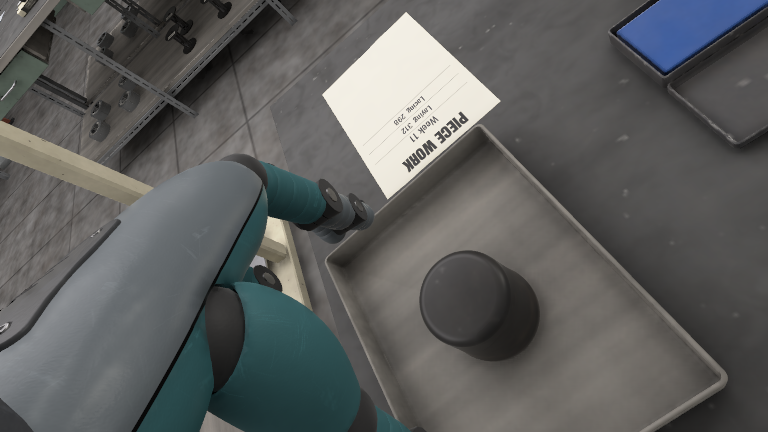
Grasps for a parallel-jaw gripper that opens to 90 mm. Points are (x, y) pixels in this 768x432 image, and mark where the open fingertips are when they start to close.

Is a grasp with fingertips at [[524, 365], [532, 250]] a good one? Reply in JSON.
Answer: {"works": false, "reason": "slips"}

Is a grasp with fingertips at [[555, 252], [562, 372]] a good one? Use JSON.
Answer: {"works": false, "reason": "misses"}

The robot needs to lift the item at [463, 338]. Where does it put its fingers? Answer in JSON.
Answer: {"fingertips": [[449, 360], [508, 253]]}

